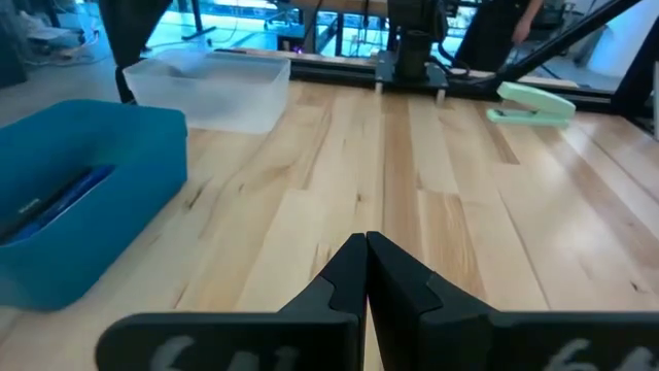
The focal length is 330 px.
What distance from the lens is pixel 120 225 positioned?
0.826 ft

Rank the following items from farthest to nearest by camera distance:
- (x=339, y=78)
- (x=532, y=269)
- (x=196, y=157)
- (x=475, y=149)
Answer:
(x=339, y=78) → (x=475, y=149) → (x=196, y=157) → (x=532, y=269)

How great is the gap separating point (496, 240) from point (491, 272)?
42 mm

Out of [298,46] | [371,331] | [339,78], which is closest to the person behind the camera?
[371,331]

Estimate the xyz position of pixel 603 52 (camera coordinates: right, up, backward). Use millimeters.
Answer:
(2853, 1439, -3476)

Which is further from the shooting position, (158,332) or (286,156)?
(286,156)

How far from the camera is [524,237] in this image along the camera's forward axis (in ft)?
0.978

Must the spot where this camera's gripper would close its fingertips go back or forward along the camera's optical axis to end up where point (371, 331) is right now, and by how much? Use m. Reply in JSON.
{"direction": "forward", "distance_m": 0.104}

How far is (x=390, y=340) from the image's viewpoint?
7.7 cm

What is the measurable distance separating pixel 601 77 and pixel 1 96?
17.062 feet

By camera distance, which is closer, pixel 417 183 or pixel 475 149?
pixel 417 183

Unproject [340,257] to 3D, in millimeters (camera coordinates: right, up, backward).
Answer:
(2, -17, -85)

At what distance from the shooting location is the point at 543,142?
18.02 inches

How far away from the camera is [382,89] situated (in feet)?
1.905

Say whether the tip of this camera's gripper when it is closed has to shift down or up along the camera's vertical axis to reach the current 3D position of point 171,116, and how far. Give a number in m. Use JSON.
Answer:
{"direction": "up", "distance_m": 0.082}

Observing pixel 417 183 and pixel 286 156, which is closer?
pixel 417 183

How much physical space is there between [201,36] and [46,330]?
3.905 meters

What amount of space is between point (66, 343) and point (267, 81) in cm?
39.1

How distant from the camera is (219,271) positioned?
244 mm

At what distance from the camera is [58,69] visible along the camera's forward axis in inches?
106.73

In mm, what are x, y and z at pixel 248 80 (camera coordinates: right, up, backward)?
(-126, 161, -497)

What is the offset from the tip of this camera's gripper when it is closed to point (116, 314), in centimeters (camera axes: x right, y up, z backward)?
(-14.8, -6.1, -10.1)

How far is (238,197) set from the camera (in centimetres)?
31.7

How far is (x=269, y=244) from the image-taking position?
0.887 feet

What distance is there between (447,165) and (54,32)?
3.889 metres

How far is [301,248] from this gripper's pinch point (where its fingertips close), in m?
0.165

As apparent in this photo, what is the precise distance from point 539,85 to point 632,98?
138mm
